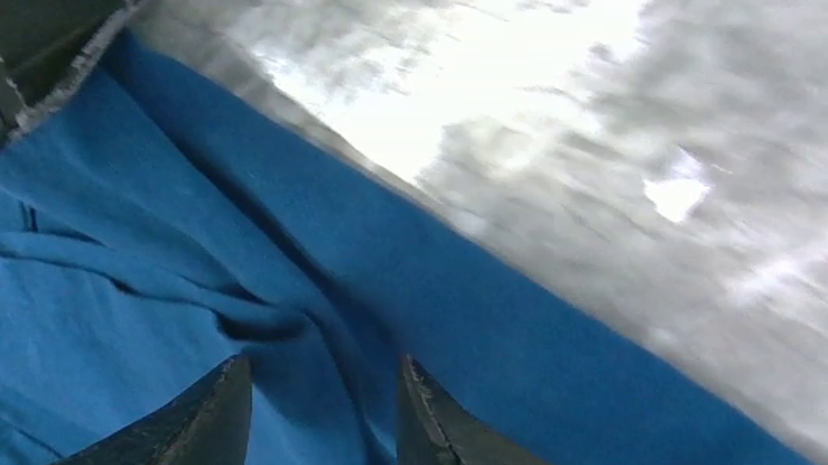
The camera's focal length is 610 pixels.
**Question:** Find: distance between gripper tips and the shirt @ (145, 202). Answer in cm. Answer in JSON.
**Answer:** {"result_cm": 6.4}

